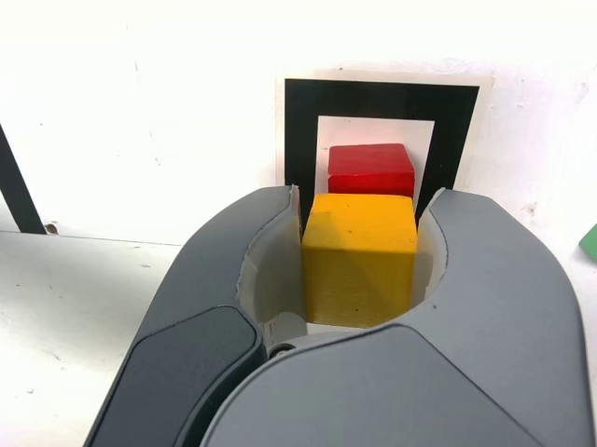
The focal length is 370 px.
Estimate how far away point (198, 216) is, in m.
0.23
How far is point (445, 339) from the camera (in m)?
0.06
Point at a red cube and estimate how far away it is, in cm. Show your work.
Pixel: (364, 168)
Edges: (328, 166), (413, 171)
Apparent span = √((413 - 328)² + (171 - 166)²) = 85 px
True span ≈ 3.9 cm
Depth = focal length · true span / apparent span = 370 · 3.9 / 85 = 17.0 cm
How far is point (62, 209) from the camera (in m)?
0.24
